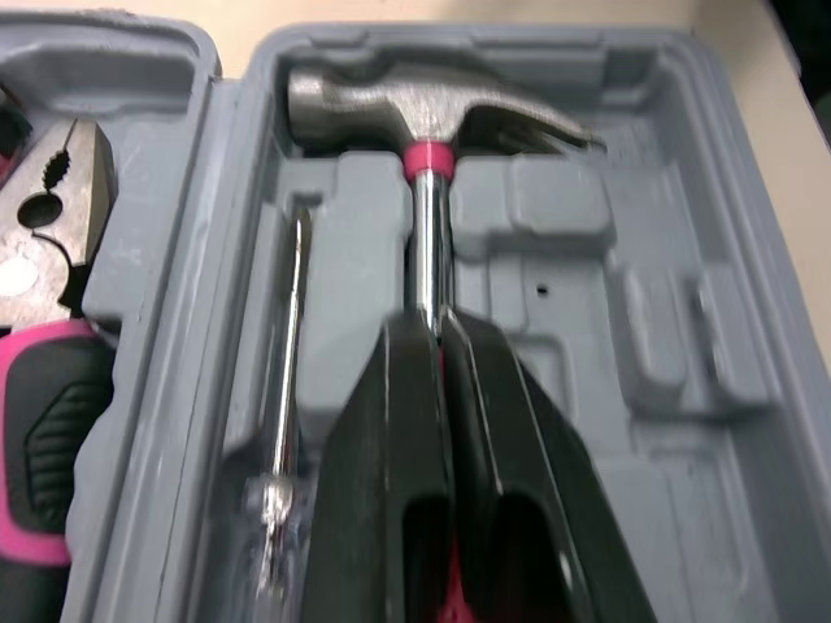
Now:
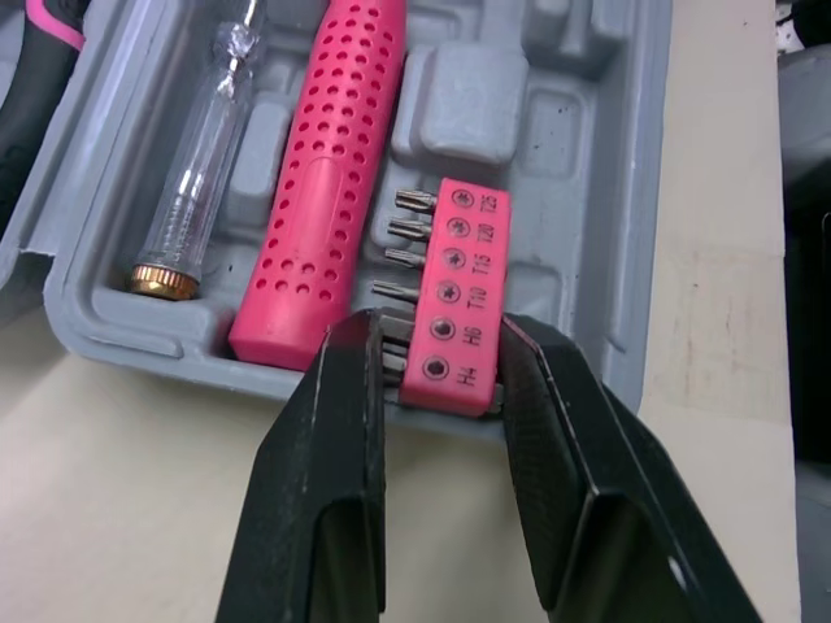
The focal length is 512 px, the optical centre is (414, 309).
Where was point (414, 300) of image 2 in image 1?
out of view
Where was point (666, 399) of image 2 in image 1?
out of view
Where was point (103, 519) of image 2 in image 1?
out of view
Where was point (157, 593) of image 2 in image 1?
out of view
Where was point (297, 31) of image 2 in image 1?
hidden
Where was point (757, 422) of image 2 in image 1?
out of view
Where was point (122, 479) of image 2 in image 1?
out of view
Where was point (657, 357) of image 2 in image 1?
out of view
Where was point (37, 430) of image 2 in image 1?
out of view
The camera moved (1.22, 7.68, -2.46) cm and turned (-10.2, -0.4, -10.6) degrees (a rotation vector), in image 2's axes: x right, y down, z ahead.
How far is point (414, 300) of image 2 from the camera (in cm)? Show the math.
Same point in image 1: out of view, so can't triangulate
Estimated depth ~ 10.7 cm
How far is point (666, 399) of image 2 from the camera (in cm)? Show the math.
Same point in image 1: out of view, so can't triangulate
Estimated depth ~ 12.9 cm
